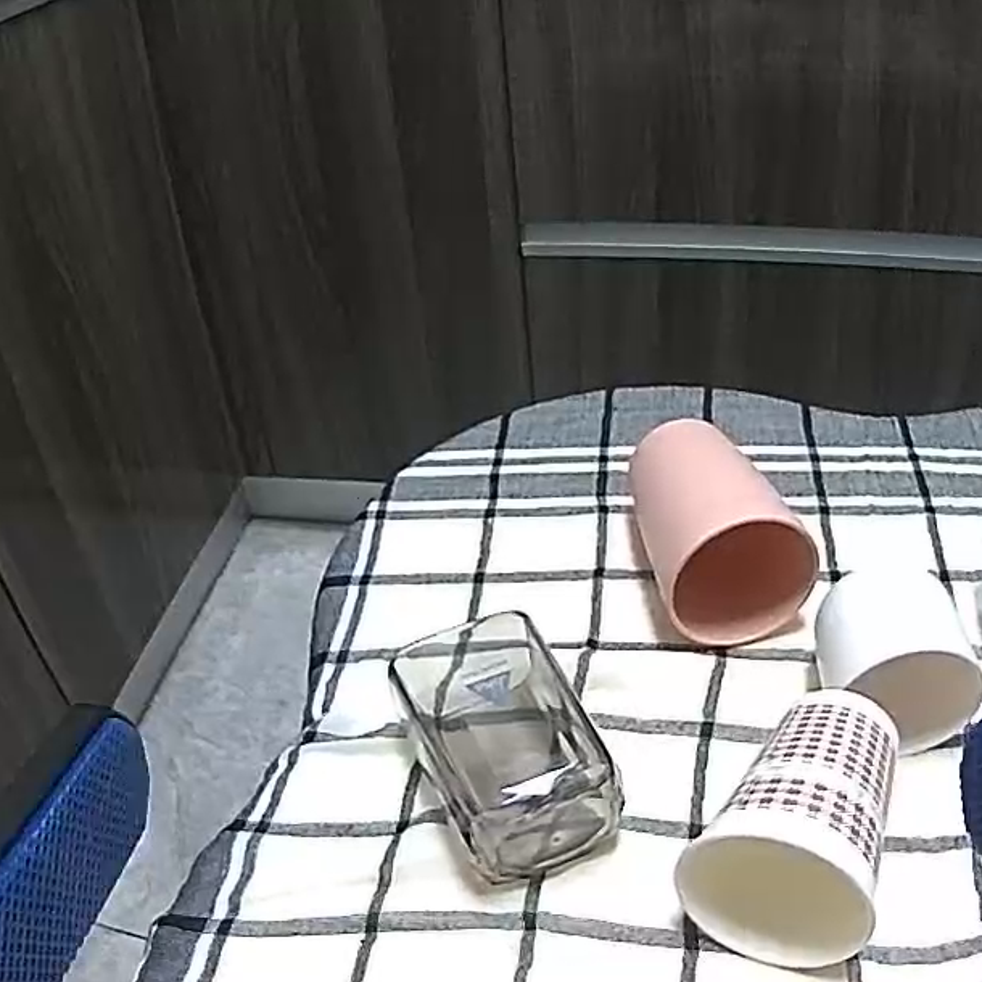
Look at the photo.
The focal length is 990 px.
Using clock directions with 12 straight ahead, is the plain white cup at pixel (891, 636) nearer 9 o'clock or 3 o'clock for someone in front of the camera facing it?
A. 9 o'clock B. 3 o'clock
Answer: A
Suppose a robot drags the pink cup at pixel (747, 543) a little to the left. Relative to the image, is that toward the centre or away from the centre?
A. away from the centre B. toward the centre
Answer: B
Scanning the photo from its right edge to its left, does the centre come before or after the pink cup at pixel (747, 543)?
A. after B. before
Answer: A
